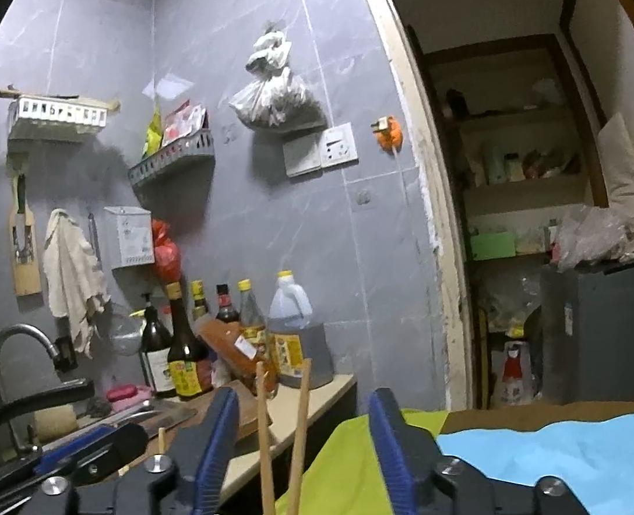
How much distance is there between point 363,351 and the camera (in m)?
0.761

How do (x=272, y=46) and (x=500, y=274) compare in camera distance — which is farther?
(x=500, y=274)

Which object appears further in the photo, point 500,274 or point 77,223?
point 500,274

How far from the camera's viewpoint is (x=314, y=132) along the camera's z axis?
2.529ft

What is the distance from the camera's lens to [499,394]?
1493 mm

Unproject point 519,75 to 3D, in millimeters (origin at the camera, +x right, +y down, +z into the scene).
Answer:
(1145, -1069, 1608)

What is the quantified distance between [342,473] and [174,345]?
0.524 m

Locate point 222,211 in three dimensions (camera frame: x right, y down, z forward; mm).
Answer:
(-245, -123, 910)

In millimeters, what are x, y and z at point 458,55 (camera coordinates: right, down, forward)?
(819, -1191, 1717)

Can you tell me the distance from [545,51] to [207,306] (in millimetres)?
2177

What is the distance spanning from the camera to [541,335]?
132.8 cm

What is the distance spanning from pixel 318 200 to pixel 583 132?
1.614m

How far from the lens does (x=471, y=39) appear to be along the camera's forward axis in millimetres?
1634

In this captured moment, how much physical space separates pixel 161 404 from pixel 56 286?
364 millimetres

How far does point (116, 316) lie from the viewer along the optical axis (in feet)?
2.672

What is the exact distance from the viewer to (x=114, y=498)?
62 millimetres

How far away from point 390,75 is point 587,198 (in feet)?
4.977

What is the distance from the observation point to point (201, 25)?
0.918 meters

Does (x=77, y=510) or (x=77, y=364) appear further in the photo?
(x=77, y=364)

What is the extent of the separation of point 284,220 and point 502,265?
1.385 m

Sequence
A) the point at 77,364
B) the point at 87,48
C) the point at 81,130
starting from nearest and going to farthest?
the point at 77,364 < the point at 81,130 < the point at 87,48

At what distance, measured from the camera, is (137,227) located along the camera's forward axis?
0.848 metres

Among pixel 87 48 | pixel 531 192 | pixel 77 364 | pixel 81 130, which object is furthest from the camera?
pixel 531 192
